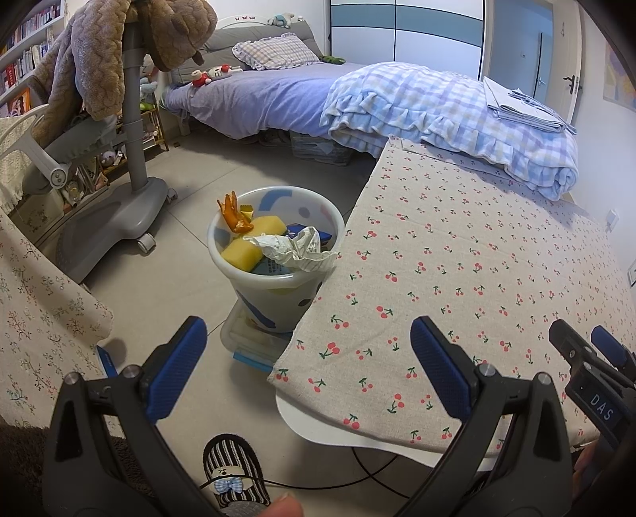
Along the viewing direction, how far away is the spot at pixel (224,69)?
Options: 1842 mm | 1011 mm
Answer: 1011 mm
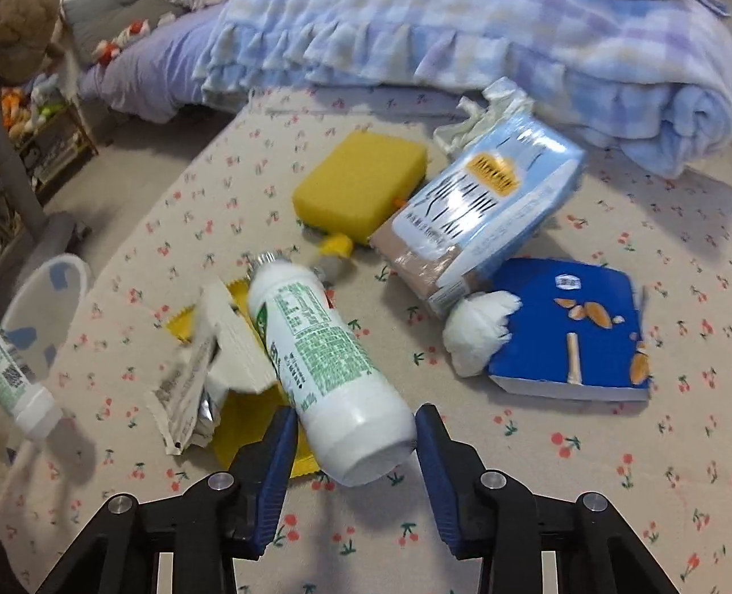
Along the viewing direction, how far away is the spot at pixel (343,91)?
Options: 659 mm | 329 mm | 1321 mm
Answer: 329 mm
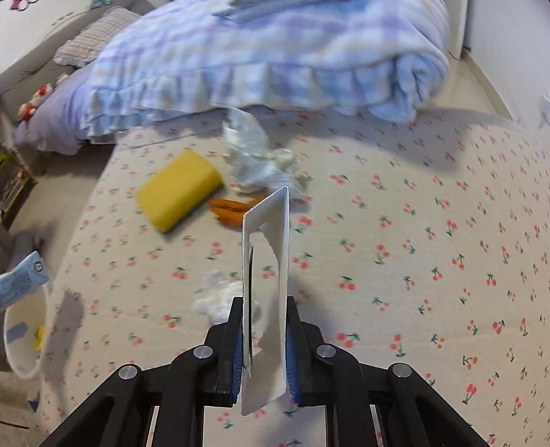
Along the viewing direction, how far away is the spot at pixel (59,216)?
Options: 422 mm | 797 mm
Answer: 797 mm
